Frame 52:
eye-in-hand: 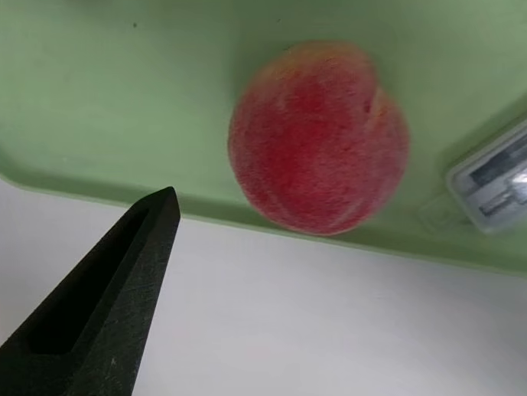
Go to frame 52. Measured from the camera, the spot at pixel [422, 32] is 20.6 cm away.
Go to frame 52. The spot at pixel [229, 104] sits 24.1 cm from the camera.
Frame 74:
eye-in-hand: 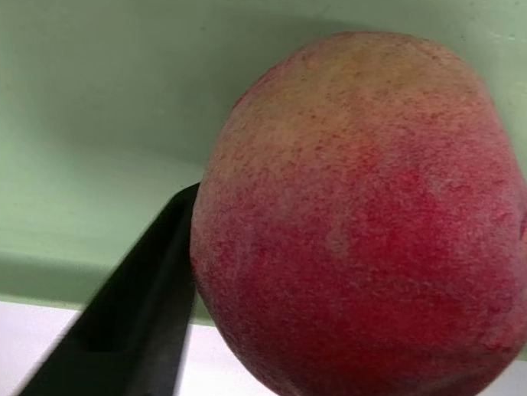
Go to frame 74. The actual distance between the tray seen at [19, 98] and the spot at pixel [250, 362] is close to 9.4 cm.
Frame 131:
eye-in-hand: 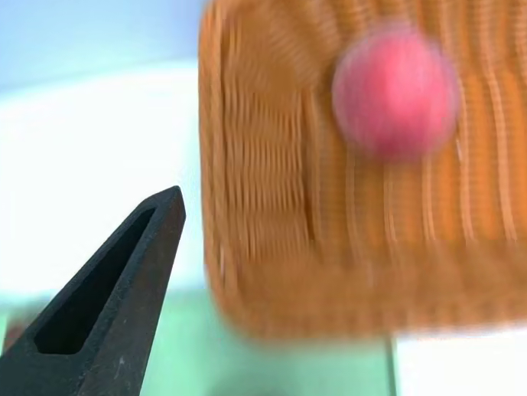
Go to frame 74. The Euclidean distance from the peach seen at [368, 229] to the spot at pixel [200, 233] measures 3.1 cm.
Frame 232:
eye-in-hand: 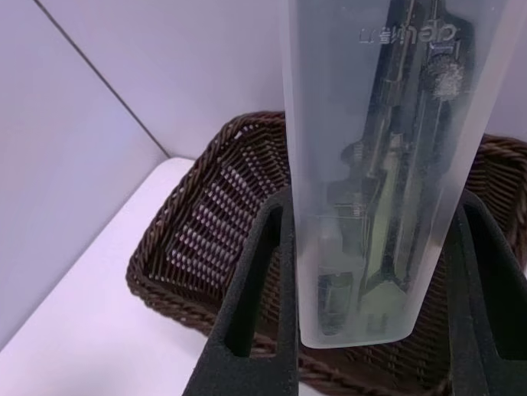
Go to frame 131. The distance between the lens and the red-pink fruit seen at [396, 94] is 24.3 cm.
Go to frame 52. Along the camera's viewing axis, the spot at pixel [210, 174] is 25.5 cm out.
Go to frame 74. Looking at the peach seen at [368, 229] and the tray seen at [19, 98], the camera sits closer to the peach.
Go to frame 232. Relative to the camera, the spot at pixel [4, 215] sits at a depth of 57.7 cm.
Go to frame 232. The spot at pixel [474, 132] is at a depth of 9.0 cm.
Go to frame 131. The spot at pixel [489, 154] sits 29.1 cm from the camera.
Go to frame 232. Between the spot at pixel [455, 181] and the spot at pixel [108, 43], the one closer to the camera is the spot at pixel [455, 181].
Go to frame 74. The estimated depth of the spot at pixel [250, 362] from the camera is 8.5 cm.
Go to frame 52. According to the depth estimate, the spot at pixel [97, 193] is 27.0 cm from the camera.
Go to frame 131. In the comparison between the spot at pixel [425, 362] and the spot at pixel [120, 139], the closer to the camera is the spot at pixel [425, 362].
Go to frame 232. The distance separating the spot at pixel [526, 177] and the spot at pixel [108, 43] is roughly 44.1 cm.
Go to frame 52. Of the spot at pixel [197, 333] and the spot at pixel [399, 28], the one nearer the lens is the spot at pixel [399, 28].
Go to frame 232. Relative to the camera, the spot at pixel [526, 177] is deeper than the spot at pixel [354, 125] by 20.4 cm.
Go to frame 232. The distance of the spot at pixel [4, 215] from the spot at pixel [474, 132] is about 58.4 cm.
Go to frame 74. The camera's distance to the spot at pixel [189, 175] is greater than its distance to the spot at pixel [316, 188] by 6.4 cm.
